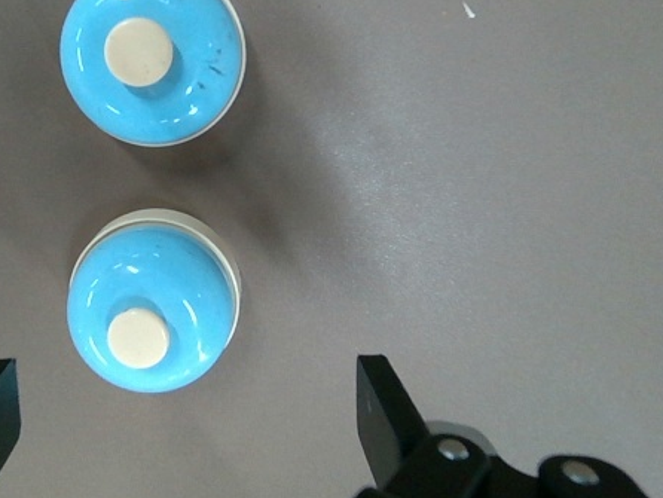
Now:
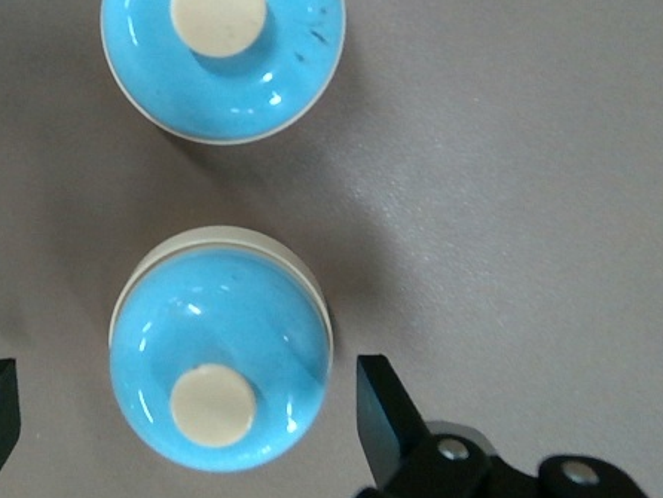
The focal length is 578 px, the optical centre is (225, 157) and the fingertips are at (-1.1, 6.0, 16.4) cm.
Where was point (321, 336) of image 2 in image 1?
[227, 291]
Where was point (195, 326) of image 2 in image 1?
[129, 281]
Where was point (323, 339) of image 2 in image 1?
[229, 293]
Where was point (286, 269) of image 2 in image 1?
[202, 241]
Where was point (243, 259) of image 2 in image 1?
[169, 234]
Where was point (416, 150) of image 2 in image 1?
[308, 150]
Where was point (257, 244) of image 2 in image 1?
[182, 222]
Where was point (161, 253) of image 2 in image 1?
[111, 226]
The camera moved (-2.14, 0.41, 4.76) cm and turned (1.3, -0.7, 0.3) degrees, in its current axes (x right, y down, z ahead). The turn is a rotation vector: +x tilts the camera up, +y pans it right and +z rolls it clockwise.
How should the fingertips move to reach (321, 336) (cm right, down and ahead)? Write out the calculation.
Match in image 1: (227, 291)
Lens distortion: small
Corrected for the turn = (227, 291) rotated by (-1.3, 0.7, -0.3) degrees = (235, 305)
Shift in x = 235 - 321 = -86 px
Pixels from centre = 235 - 225 = 10 px
Depth = (focal length · move right - pixels from centre · move ahead) / shift = (578 · (-2.14) - 10 · 4.76) / (-86) = (-1236.92 - 47.6) / (-86) = -1284.52 / (-86) = 14.9 cm
Right of the camera = (x - centre x) · depth / focal length = (321 - 225) · 14.9 / 578 = 2.5 cm
Down from the camera = (y - centre y) · depth / focal length = (336 - 157) · 14.9 / 578 = 4.6 cm
From the fingertips = (right, down, depth) - fingertips = (2.5, 4.6, 14.9) - (-1.1, 6.0, 16.4) = (3.6, -1.4, -1.5) cm
If I closed now, would that point be between the fingertips? maybe
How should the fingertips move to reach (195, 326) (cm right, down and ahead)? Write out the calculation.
Match in image 1: (129, 281)
Lens distortion: small
Corrected for the turn = (129, 281) rotated by (-1.3, 0.7, -0.3) degrees = (136, 295)
Shift in x = 136 - 195 = -59 px
Pixels from centre = 136 - 225 = -89 px
Depth = (focal length · move right - pixels from centre · move ahead) / shift = (578 · (-2.14) - (-89) · 4.76) / (-59) = (-1236.92 - (-423.64)) / (-59) = -813.28 / (-59) = 13.8 cm
Right of the camera = (x - centre x) · depth / focal length = (195 - 225) · 13.8 / 578 = -0.7 cm
Down from the camera = (y - centre y) · depth / focal length = (326 - 157) · 13.8 / 578 = 4.0 cm
From the fingertips = (right, down, depth) - fingertips = (-0.7, 4.0, 13.8) - (-1.1, 6.0, 16.4) = (0.4, -2.0, -2.6) cm
If I closed now, would that point be between the fingertips? no
